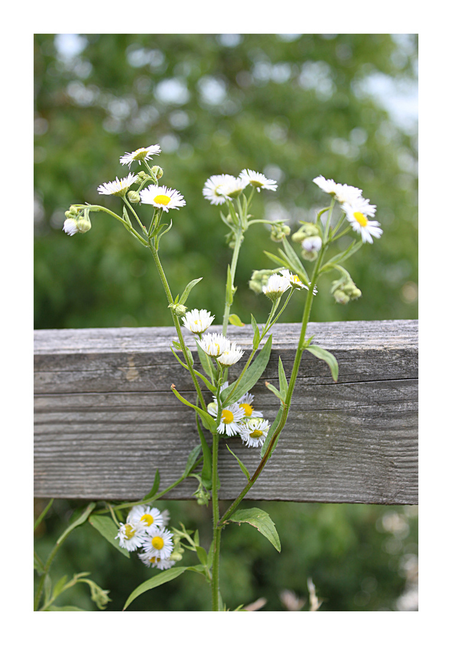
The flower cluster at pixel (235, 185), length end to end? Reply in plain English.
It's about 5.3 centimeters long.
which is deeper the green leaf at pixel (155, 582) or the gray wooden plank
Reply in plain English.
The gray wooden plank is more distant.
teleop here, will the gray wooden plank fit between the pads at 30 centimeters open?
yes
